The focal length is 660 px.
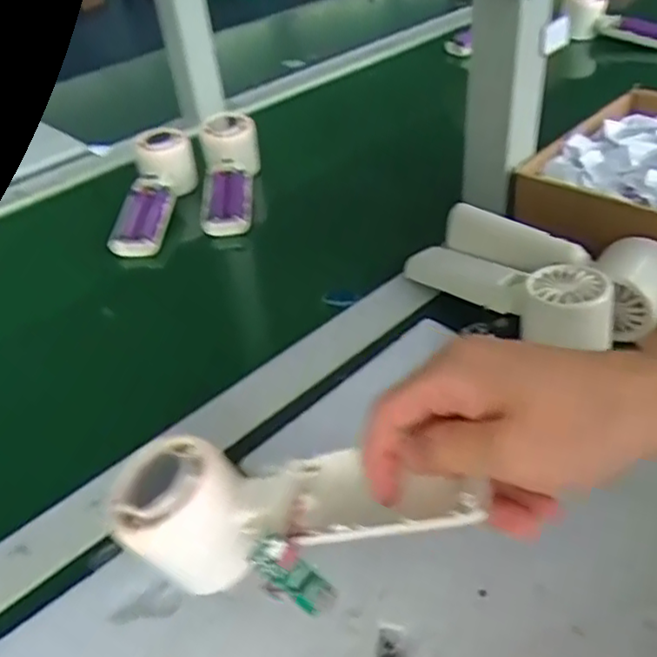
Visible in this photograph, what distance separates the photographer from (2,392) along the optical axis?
643mm

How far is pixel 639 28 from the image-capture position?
93.7 centimetres

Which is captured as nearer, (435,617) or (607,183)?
(435,617)

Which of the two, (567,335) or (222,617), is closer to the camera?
(222,617)

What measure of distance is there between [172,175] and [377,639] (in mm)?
499

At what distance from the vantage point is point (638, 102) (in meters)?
0.588

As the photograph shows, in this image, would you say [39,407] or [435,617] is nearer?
[435,617]

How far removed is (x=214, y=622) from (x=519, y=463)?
0.572ft

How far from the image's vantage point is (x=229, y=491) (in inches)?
11.54

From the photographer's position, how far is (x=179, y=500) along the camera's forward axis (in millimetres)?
289

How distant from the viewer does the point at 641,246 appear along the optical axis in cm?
45.1

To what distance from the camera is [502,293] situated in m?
0.458

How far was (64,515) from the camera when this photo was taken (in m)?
0.376

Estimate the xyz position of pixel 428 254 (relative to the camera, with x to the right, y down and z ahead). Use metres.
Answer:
(0.079, -0.059, 0.522)

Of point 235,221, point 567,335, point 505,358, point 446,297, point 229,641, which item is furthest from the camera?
point 235,221

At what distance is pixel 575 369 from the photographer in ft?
0.830

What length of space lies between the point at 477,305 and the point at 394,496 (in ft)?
0.750

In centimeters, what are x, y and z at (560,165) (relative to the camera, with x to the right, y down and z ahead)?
(18.7, -13.1, 53.1)

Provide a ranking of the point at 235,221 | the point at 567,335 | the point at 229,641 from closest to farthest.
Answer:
the point at 229,641
the point at 567,335
the point at 235,221

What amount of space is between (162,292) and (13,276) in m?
0.148

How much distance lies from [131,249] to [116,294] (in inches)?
1.89

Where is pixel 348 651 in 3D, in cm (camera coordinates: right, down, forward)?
(0.9, 14.9, 30.4)

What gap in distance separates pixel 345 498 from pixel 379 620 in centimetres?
7.4
